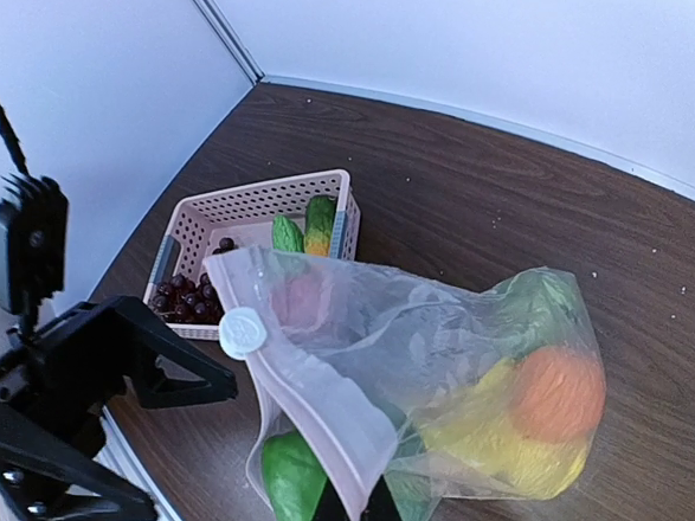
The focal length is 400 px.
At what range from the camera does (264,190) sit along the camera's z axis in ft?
1.815

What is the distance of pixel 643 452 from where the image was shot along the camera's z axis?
29.0 centimetres

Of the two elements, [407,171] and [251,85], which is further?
[251,85]

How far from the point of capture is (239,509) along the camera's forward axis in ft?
1.361

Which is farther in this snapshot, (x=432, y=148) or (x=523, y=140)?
(x=432, y=148)

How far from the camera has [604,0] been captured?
293mm

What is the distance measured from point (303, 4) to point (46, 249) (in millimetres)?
617

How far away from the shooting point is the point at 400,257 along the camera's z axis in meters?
0.498

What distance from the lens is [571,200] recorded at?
1.455ft

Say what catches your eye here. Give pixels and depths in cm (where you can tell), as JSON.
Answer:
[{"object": "cucumber", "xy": [287, 233], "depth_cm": 53.3}, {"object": "zipper", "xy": [303, 400]}]

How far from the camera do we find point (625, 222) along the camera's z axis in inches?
15.86

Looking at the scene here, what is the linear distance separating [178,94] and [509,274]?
75.3 centimetres

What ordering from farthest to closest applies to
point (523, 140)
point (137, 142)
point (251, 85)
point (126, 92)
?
point (251, 85)
point (137, 142)
point (126, 92)
point (523, 140)

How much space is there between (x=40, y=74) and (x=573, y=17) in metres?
0.831

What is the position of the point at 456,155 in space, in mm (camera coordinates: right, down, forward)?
(153, -148, 539)

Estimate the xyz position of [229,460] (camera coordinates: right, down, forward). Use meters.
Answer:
(-0.151, 0.252, 0.452)

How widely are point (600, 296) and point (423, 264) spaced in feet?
0.704

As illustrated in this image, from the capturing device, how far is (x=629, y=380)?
0.328 meters
